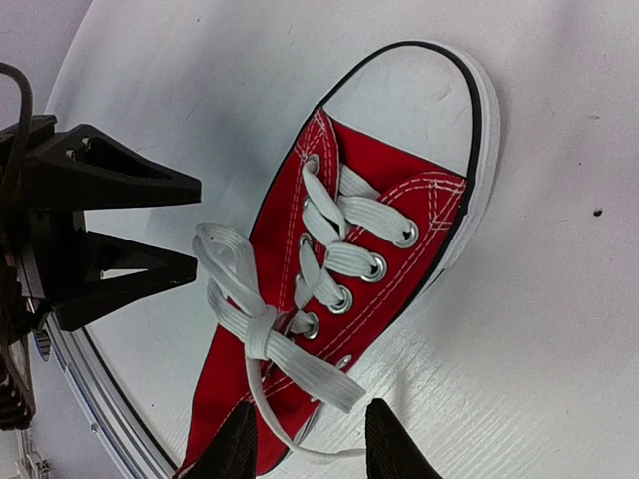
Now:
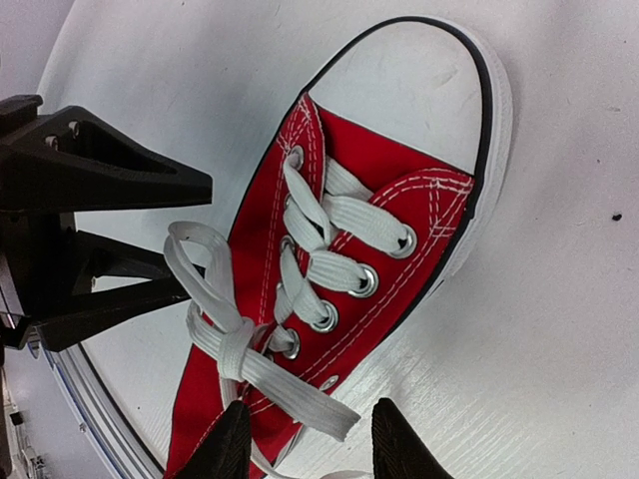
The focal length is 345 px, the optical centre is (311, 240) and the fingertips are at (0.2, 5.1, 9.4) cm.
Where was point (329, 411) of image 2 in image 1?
[344, 390]
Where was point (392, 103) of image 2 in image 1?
[397, 116]
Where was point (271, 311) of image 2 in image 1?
[290, 300]
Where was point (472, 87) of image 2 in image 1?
[464, 102]
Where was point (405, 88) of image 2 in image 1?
[408, 103]
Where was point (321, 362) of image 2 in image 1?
[338, 341]
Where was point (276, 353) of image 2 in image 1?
[296, 335]
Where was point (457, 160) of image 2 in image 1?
[452, 164]
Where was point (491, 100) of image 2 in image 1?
[481, 113]
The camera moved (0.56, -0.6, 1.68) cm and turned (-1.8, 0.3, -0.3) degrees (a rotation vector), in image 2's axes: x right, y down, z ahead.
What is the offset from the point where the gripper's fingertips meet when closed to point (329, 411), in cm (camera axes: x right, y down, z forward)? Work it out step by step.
In image 1: (344, 390)
Lens distortion: too large to triangulate
Depth by eye: about 9.2 cm
Right of the camera: about 0.5 cm
Down from the camera: about 5.0 cm
From the fingertips = (right, down, depth) - fingertips = (0.5, 5.0, 9.2) - (0.2, 5.1, 9.4) = (0.3, -0.1, -0.2) cm
Between the fingers? yes
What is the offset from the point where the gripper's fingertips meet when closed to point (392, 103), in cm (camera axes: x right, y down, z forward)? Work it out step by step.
In image 1: (397, 116)
Lens distortion: small
Without the rotation = (397, 116) rotated by (1.8, -0.3, 0.3) degrees = (397, 104)
Disparity in x = 397 - 392 = 5 px, too small to triangulate
Depth by eye: about 9.5 cm
Right of the camera: about 2.4 cm
Down from the camera: about -4.1 cm
From the fingertips = (right, down, depth) - fingertips = (2.4, -4.1, 9.5) - (0.2, 5.1, 9.4) = (2.2, -9.2, 0.1) cm
Between the fingers? no
